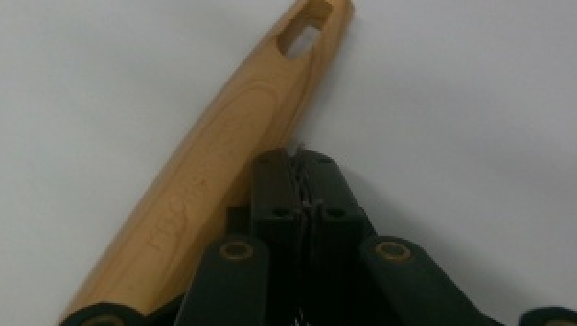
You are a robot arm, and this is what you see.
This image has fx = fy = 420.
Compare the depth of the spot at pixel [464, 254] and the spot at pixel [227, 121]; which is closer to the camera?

spot at pixel [227, 121]

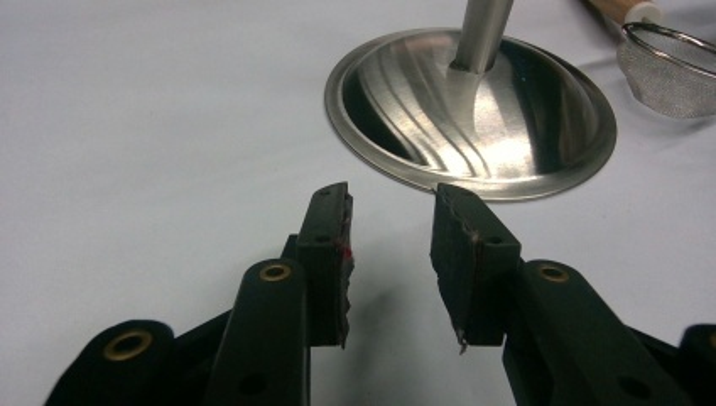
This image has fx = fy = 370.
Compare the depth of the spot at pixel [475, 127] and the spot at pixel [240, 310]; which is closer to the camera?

spot at pixel [240, 310]

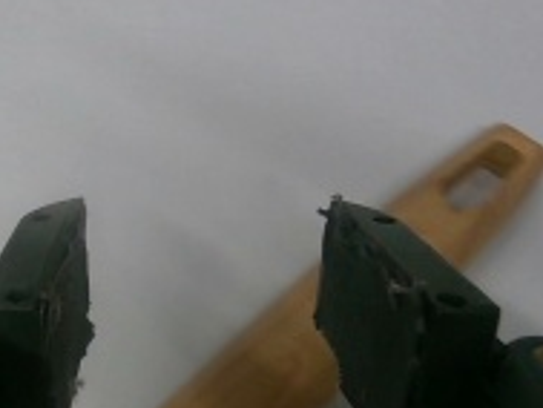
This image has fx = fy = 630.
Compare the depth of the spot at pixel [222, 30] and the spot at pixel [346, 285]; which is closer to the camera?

spot at pixel [346, 285]

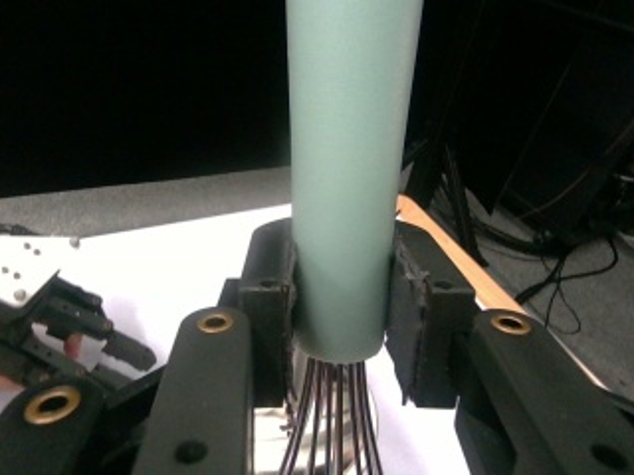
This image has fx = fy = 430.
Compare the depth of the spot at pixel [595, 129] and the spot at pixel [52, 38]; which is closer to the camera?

spot at pixel [52, 38]

